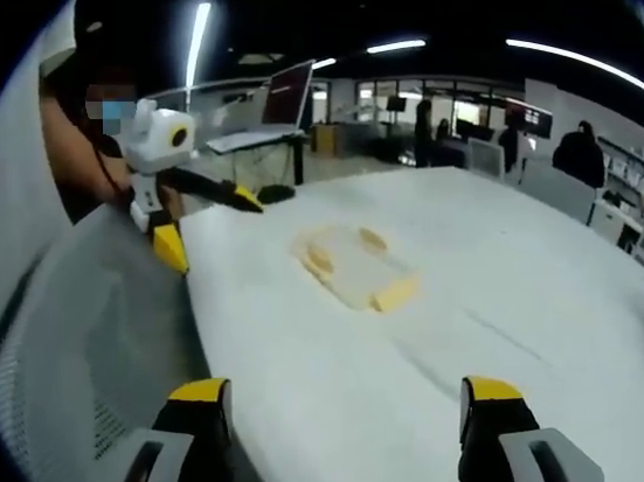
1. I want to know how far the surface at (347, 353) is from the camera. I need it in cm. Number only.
22.2
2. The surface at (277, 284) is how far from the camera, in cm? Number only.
32.0
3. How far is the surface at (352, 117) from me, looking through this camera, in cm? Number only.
509.2
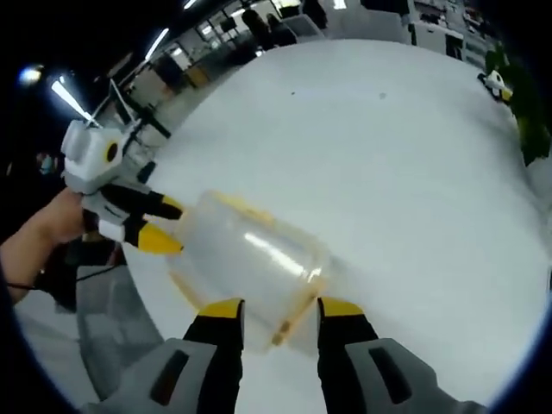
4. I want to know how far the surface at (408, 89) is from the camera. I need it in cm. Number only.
25.2
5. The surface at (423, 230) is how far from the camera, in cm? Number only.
15.8
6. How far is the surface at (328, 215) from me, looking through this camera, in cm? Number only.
21.5
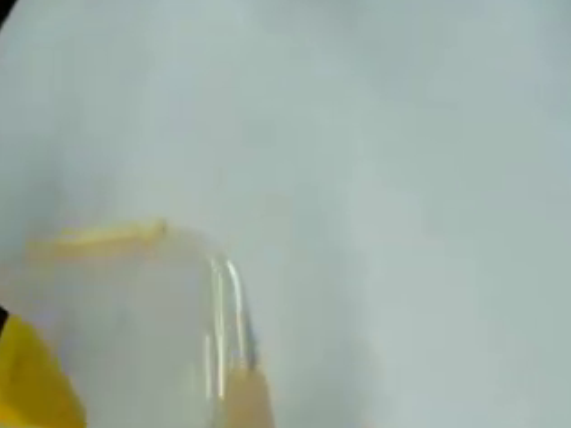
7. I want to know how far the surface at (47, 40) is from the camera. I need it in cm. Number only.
34.3
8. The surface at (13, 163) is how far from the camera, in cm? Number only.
25.2
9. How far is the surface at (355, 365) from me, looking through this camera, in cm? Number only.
18.5
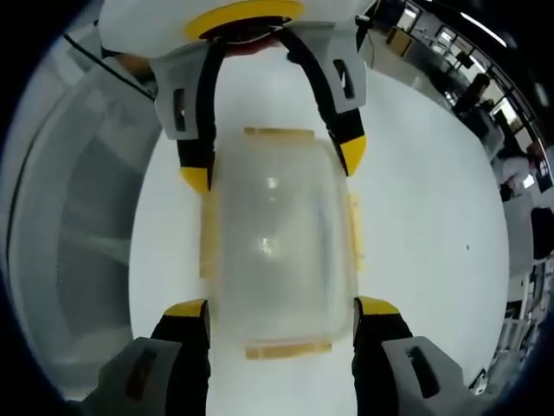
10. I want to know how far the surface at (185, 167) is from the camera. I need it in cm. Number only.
12.2
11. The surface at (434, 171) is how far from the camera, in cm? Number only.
26.1
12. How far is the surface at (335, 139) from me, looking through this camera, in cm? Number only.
11.1
